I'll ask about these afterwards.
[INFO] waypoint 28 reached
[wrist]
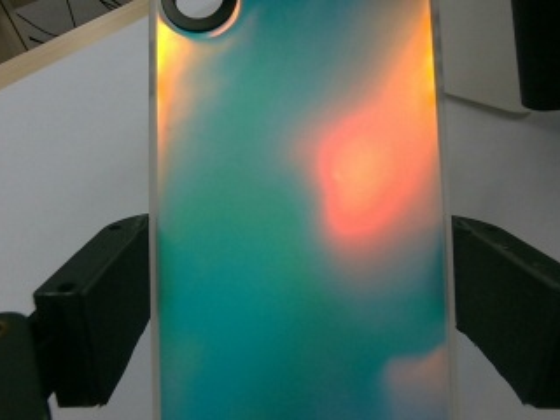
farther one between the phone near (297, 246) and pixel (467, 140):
pixel (467, 140)
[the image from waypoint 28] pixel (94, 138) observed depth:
268 millimeters
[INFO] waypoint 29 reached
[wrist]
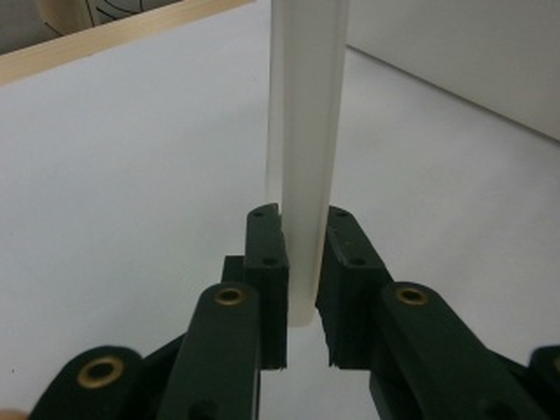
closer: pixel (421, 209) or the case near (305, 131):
the case near (305, 131)
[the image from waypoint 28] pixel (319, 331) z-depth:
80 millimeters
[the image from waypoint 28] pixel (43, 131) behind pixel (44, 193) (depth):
43 millimeters
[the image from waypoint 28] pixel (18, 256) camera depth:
200 millimeters
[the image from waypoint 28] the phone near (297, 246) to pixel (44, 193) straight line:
216 millimeters
